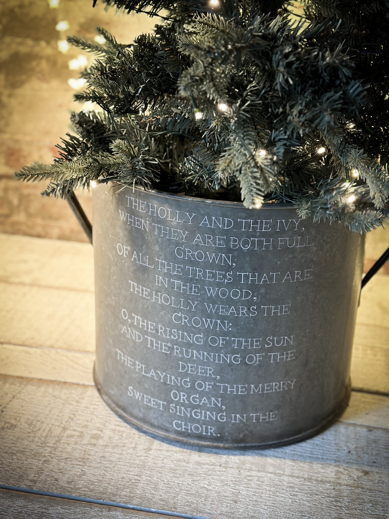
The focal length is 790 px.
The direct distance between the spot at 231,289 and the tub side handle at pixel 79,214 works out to 20.8 cm.
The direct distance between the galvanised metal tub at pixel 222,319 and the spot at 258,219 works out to 10.7 cm.
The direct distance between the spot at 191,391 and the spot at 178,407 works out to 2.6 cm.
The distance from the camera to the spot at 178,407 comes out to 82.3 cm.
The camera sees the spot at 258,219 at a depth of 74.1 cm.
